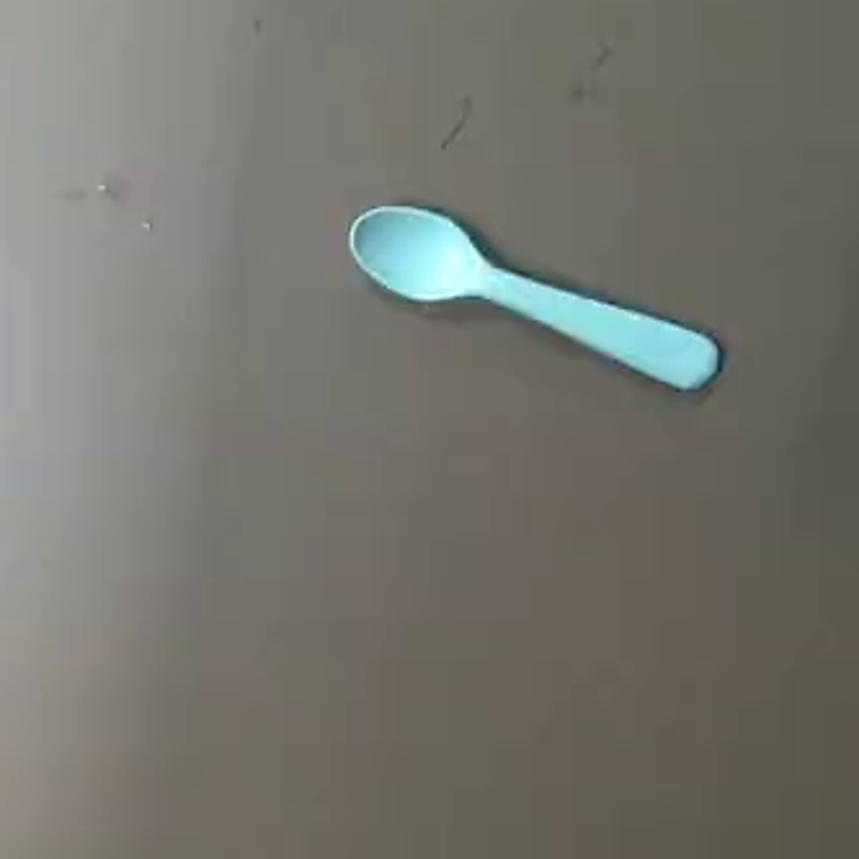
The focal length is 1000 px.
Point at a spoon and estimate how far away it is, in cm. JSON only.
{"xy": [414, 251], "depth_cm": 39.7}
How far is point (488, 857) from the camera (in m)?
0.488
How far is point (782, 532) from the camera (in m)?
0.432
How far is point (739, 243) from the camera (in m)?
0.396
